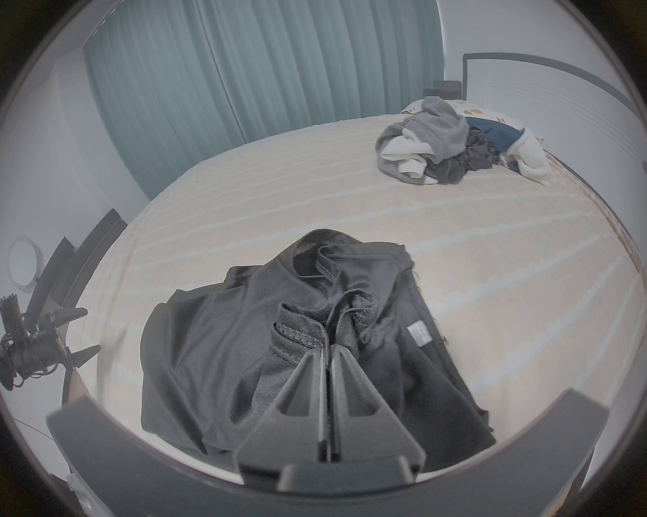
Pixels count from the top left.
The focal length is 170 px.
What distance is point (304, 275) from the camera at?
169 mm
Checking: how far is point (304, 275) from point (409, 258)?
110 mm
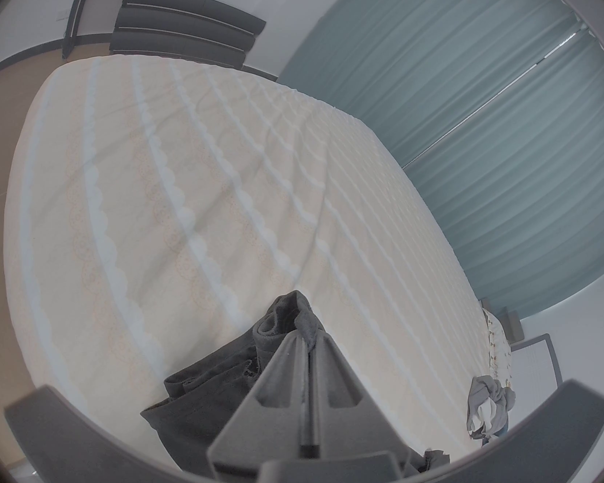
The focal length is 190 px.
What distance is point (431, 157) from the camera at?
1161 mm
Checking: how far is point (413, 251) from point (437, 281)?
165 mm
